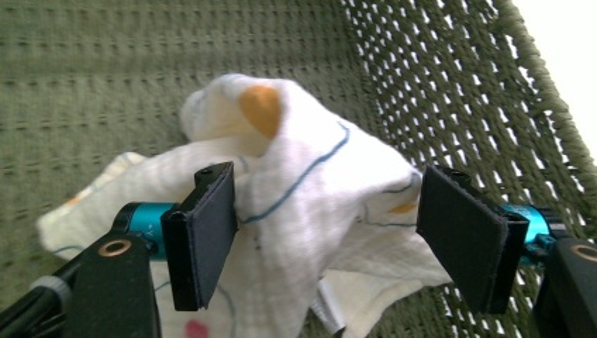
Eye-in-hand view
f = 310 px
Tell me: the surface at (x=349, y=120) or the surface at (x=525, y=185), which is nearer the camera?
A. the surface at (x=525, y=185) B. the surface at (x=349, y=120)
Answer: A. the surface at (x=525, y=185)
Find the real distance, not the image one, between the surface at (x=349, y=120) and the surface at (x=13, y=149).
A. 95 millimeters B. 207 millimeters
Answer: B. 207 millimeters
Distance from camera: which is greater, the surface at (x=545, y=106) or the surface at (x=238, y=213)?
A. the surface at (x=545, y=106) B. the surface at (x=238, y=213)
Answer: A. the surface at (x=545, y=106)
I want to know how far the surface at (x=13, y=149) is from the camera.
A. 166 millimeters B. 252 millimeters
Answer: A. 166 millimeters
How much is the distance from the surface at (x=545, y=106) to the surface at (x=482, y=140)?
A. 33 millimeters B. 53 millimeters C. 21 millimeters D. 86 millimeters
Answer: A. 33 millimeters
